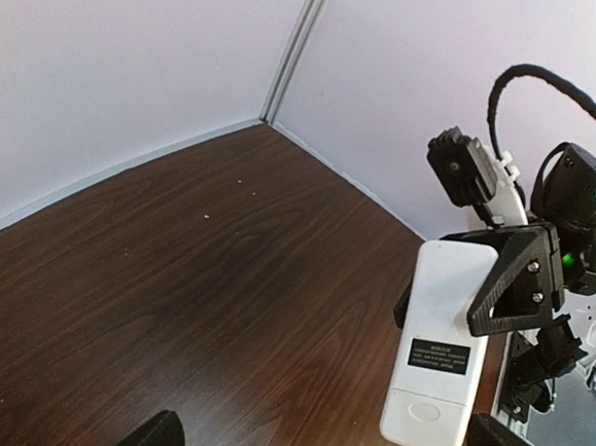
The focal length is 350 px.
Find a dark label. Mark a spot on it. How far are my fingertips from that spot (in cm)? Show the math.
Where the fingertips would meet: at (324, 436), depth ≈ 9.3 cm
Dark label: at (441, 357), depth ≈ 19.0 cm
Ahead = object depth - fingertip depth = 19.0 - 9.3 = 9.7 cm
Right of the fingertips ≈ 6.9 cm
Down from the fingertips ≈ 0.6 cm
Straight-line distance = √(ahead² + right² + down²) = √(9.7² + 6.9² + 0.6²) = 11.9 cm
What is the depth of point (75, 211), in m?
0.407
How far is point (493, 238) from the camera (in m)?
0.218
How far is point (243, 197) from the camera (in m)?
0.562
